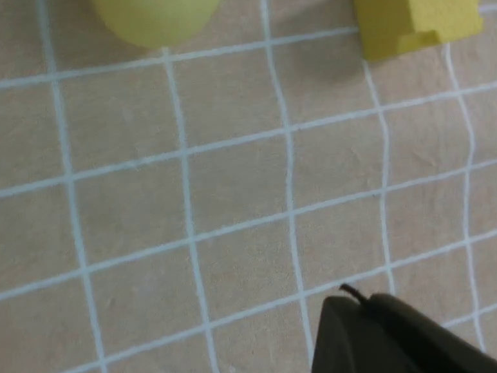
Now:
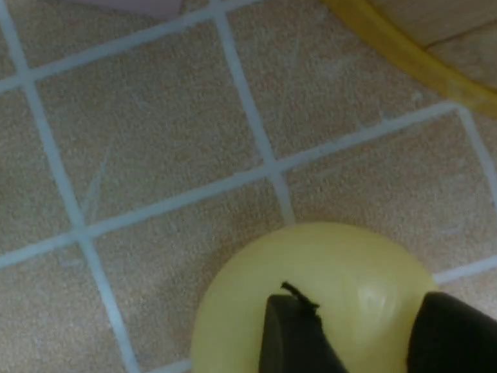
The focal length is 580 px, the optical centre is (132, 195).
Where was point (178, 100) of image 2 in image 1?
out of view
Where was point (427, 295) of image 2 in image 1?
on the gripper
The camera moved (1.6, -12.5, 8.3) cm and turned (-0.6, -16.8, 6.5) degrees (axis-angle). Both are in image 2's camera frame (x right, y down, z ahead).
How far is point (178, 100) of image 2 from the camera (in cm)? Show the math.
Match in image 1: out of view, so can't triangulate
Depth by eye: about 13.9 cm
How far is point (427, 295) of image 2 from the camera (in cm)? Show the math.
Match in image 1: it moves with the camera, so can't triangulate
Depth by eye: about 11.2 cm
